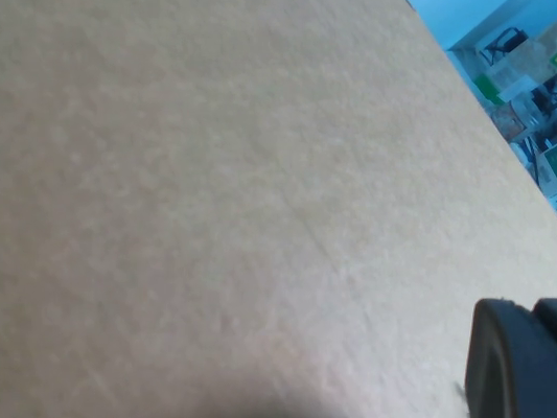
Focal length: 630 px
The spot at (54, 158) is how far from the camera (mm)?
I'd say 144 mm.

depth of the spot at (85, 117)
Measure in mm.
154 mm from the camera.

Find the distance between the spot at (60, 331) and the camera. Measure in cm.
Close to 12.6 cm.

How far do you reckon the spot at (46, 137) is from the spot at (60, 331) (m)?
Roughly 0.046 m in a straight line.

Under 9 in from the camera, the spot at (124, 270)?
yes

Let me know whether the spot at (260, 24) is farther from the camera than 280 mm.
no

